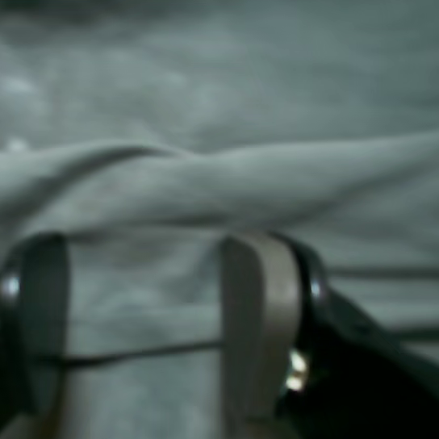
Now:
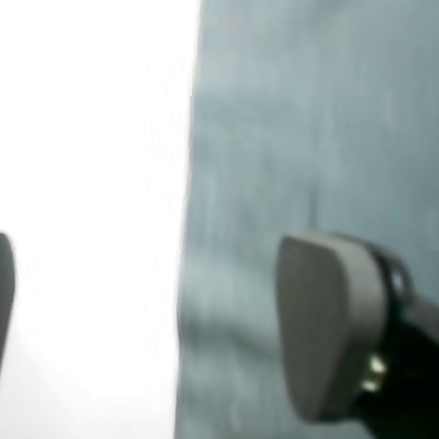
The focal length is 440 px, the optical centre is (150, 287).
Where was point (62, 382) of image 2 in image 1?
out of view
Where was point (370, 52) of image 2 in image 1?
out of view
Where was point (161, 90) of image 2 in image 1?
out of view
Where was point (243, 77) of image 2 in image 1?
out of view
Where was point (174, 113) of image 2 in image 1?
out of view
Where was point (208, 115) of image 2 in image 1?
out of view
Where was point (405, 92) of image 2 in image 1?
out of view
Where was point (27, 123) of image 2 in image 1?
out of view
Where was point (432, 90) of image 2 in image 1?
out of view
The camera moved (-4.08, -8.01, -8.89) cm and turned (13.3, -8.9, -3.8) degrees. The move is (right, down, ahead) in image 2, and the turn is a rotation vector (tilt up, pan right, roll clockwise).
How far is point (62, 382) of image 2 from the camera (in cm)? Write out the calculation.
Match in image 1: out of view, so can't triangulate
Depth by eye ≈ 26.0 cm
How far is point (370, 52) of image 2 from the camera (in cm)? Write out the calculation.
Match in image 1: out of view, so can't triangulate
Depth by eye ≈ 21.3 cm
